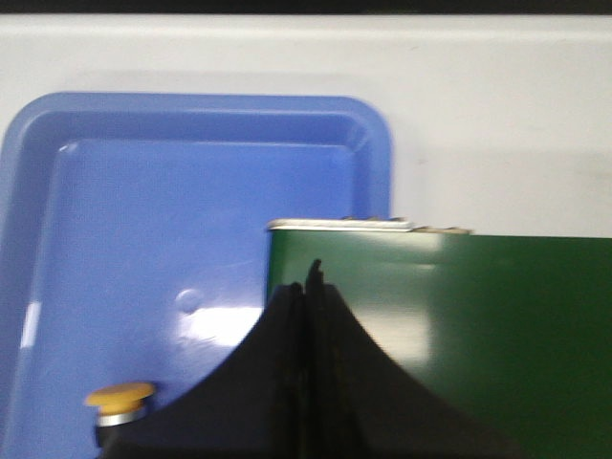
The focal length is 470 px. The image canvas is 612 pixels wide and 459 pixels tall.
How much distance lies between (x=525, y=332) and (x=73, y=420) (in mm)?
277

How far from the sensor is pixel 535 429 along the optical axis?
0.766ft

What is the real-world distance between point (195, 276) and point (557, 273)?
0.724 ft

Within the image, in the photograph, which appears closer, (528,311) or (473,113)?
(528,311)

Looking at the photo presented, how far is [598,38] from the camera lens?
35.8 centimetres

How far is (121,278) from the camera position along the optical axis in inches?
12.68

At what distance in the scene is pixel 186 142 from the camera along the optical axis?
1.116 ft

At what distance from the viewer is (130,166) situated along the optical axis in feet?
1.11

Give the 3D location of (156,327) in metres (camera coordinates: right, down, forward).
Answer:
(-0.100, 0.079, 0.314)

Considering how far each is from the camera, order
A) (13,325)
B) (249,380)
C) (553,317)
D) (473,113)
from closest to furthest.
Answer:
(249,380), (553,317), (13,325), (473,113)

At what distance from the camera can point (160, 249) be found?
32.6cm

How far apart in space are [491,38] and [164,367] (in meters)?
0.34

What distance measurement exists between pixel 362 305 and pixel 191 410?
0.19m

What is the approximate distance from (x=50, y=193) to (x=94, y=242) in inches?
1.90

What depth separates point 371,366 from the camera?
3.07 inches

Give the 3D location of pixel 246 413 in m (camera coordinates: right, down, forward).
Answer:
(-0.008, 0.028, 0.064)

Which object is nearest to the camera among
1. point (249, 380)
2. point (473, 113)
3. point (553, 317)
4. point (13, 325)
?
point (249, 380)

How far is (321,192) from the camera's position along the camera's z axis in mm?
331

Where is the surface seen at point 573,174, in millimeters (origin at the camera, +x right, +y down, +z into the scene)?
(186, -24, 329)

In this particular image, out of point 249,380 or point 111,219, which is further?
point 111,219

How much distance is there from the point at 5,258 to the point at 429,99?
308mm

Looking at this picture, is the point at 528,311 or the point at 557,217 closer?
the point at 528,311

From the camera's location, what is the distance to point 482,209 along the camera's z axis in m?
0.33
